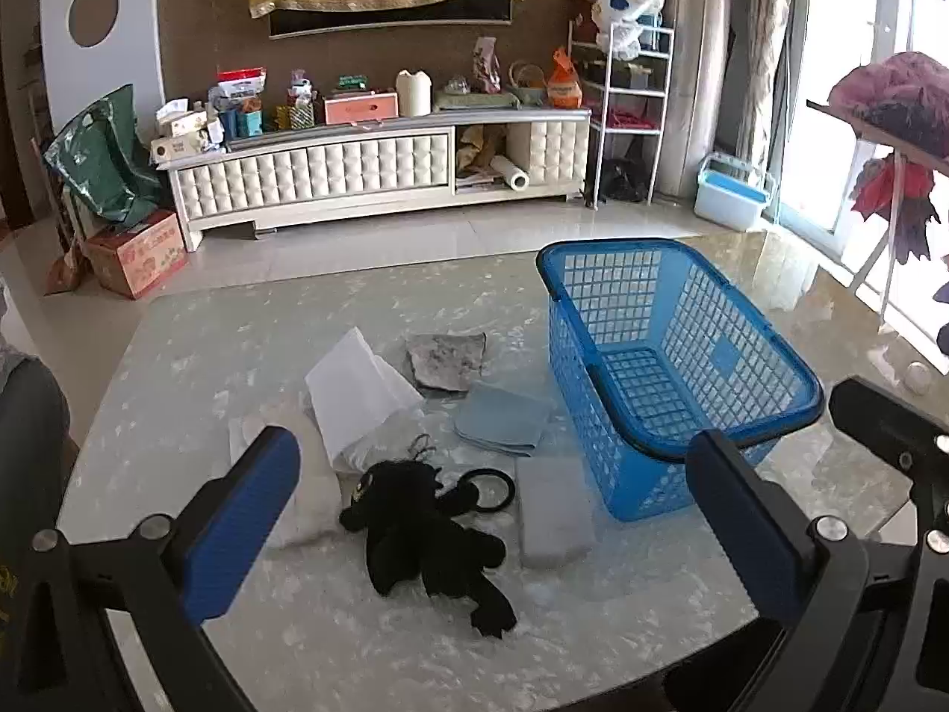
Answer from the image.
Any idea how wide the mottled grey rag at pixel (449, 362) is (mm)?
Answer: Roughly 81 mm.
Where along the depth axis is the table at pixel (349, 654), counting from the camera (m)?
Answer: I'd estimate 0.227 m.
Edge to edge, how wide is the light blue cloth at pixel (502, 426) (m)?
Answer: Somewhere near 0.086 m.
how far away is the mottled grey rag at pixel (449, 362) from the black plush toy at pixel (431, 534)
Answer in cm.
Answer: It's about 21.7 cm.
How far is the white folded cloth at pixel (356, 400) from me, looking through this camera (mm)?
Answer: Approximately 373 mm.
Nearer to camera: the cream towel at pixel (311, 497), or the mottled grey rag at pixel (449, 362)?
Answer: The cream towel, by the look of it.
